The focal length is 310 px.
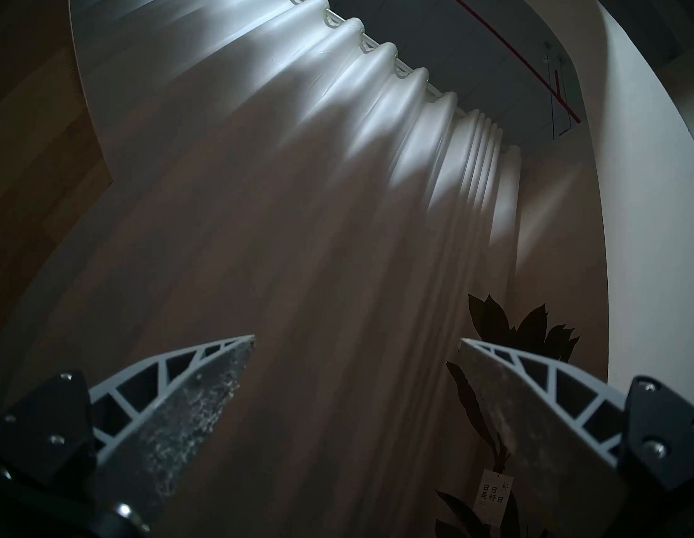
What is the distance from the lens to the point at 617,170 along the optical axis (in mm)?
520

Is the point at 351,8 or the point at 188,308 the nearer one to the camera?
the point at 188,308

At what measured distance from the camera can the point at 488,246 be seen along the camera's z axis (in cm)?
142.8

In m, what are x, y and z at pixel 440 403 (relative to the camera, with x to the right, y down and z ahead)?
(0.314, 0.456, 1.000)

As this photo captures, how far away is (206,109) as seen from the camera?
3.292ft

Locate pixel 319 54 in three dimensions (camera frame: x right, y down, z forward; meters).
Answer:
(-0.133, -0.977, 1.278)

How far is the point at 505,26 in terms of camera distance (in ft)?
9.095

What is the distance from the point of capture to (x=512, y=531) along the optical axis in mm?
610

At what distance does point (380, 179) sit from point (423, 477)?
1078 mm

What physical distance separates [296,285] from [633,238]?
0.809 metres

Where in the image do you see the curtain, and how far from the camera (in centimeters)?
(309, 206), 104.7 centimeters

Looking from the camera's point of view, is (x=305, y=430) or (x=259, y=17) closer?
(x=305, y=430)

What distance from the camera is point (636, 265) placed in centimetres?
40.5

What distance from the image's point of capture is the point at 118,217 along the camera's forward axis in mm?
786

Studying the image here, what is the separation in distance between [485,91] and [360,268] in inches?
136.33

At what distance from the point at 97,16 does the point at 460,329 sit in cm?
186.5

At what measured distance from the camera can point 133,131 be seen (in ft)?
2.807

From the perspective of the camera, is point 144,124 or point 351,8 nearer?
point 144,124
